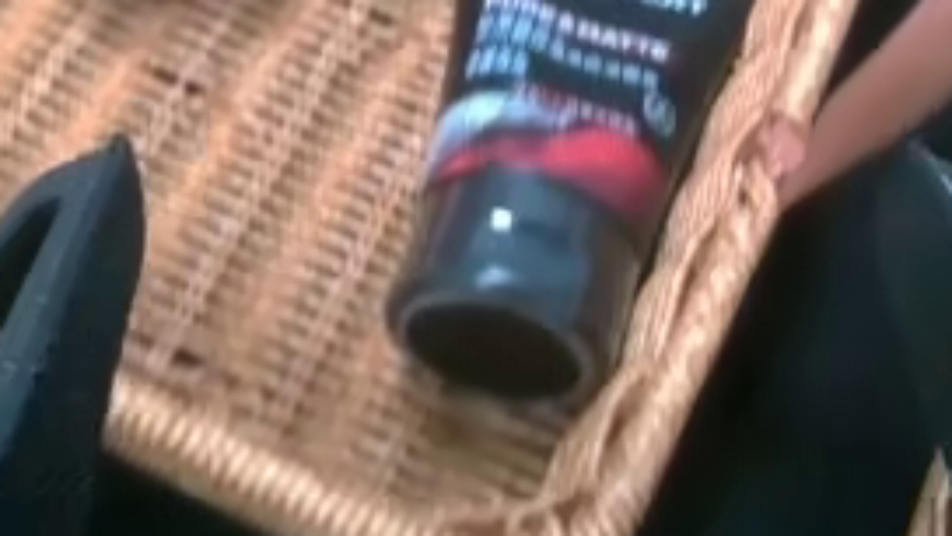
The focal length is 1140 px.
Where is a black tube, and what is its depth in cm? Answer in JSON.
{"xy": [596, 33], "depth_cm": 26.2}
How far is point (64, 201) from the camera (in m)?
0.113
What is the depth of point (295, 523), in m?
0.189
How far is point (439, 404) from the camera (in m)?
0.253
